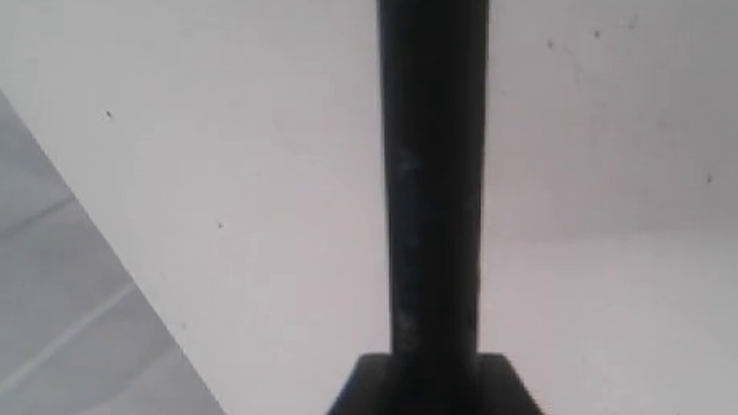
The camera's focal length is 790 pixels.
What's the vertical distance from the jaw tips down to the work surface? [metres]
The drop is 0.045 meters.

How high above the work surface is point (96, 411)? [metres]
It's 0.026 meters up.

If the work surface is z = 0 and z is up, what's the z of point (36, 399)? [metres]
Its height is 0.041 meters.

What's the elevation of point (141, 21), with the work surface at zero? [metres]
It's 0.000 meters up.

